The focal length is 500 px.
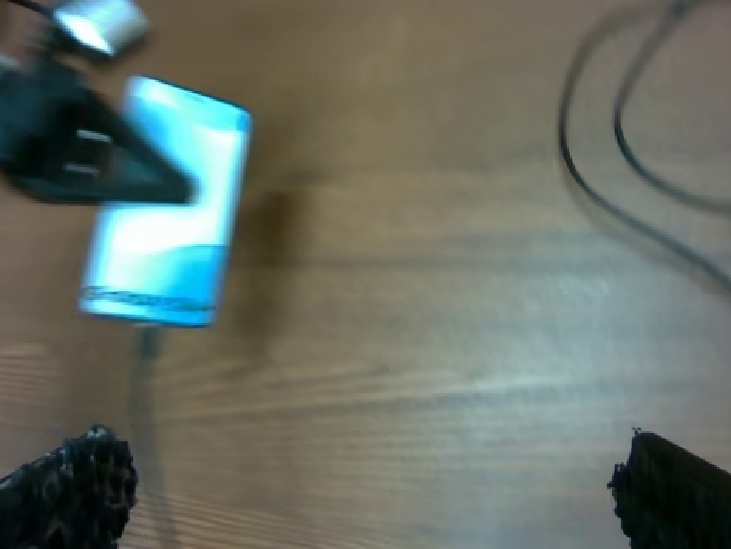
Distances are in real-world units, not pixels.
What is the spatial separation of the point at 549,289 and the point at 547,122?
13.7 centimetres

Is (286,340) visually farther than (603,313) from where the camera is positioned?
Yes

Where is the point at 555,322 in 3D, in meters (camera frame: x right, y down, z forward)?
(0.138, 0.035, 0.358)

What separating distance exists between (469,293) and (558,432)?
0.386ft

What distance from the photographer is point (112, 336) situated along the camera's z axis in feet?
1.652

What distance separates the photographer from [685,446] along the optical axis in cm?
31.2

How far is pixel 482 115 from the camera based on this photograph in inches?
16.45

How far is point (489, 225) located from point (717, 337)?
0.568ft

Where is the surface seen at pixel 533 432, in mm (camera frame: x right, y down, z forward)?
(118, 110, 346)

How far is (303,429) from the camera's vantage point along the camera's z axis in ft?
1.338

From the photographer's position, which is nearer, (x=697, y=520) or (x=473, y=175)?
(x=697, y=520)

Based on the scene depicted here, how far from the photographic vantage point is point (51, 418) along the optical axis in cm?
50.7

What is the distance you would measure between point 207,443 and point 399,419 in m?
0.174

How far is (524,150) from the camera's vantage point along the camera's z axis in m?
0.397

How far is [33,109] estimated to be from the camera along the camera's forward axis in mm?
268

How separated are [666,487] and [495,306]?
30.0 centimetres

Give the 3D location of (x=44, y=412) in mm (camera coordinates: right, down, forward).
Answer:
(-322, 138, 512)

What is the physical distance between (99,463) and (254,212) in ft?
1.337

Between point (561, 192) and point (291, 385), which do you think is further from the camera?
point (291, 385)

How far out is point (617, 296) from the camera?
347 millimetres

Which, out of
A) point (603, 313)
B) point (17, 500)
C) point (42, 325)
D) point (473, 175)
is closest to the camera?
point (17, 500)

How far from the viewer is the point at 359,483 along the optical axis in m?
0.381

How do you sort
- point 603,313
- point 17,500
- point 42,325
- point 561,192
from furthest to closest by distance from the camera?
point 42,325 → point 561,192 → point 603,313 → point 17,500
